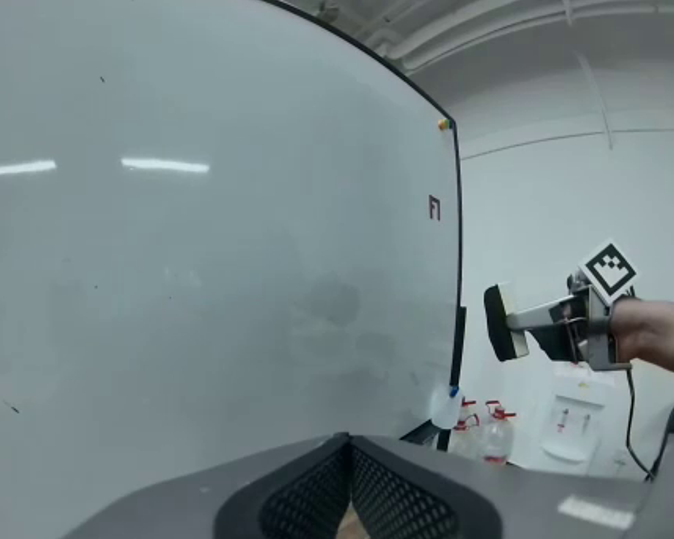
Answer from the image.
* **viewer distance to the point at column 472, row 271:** 147.4 centimeters
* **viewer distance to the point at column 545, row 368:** 99.2 centimeters
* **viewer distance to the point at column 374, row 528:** 5.7 centimeters
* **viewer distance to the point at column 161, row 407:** 20.8 centimeters
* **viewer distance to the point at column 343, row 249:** 38.7 centimeters
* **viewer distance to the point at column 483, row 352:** 131.8 centimeters
